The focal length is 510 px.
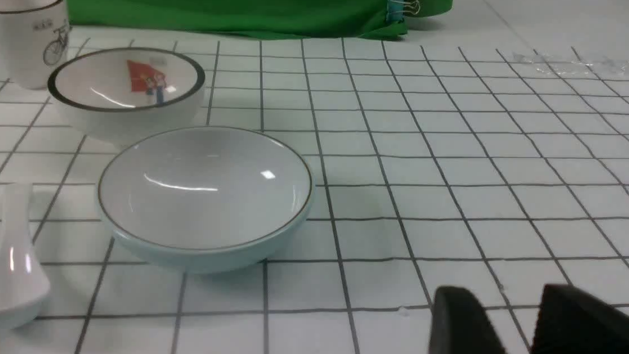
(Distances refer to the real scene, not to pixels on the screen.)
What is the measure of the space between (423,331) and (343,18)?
0.444 meters

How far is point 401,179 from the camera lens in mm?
409

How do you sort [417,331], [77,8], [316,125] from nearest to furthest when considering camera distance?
[417,331]
[316,125]
[77,8]

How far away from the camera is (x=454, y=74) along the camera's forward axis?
1.931 feet

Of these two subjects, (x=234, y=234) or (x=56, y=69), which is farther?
(x=56, y=69)

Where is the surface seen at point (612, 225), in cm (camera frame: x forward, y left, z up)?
(38.1, -22.4, -3.6)

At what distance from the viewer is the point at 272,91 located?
52.2cm

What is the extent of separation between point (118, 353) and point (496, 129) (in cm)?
38.2

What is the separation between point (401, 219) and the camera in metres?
0.369

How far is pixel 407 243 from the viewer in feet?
1.145

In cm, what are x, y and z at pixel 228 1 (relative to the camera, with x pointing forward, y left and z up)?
(60.9, 10.2, 20.7)

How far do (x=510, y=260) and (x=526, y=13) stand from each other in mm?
581

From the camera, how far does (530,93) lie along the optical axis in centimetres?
56.3

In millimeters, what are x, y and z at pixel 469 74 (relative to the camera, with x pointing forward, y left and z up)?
(592, -179, 118)

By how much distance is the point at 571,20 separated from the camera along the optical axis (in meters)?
0.781

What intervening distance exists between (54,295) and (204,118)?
0.219 m

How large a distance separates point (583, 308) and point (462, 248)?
0.850 ft

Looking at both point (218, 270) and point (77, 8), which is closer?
point (218, 270)

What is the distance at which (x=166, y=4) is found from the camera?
23.88 inches

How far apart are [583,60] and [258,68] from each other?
41.3cm

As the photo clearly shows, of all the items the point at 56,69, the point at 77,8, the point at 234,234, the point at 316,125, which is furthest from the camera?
the point at 77,8

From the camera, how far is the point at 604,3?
2.855 feet

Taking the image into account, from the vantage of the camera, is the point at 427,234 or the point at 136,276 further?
the point at 427,234
